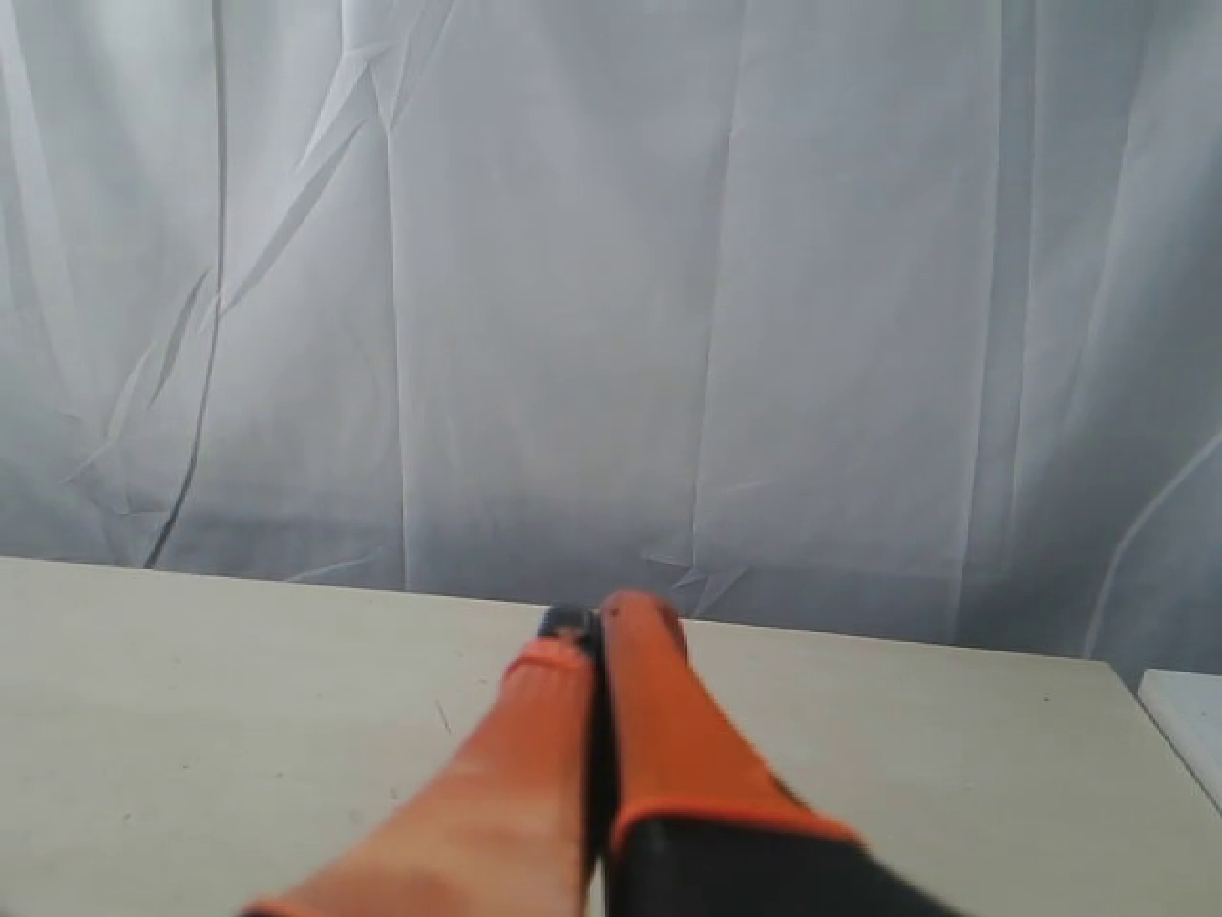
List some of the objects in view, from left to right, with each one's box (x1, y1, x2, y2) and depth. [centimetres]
white plastic curtain: [0, 0, 1222, 676]; 71.7 cm
white flat panel: [0, 560, 1222, 917]; 57.5 cm

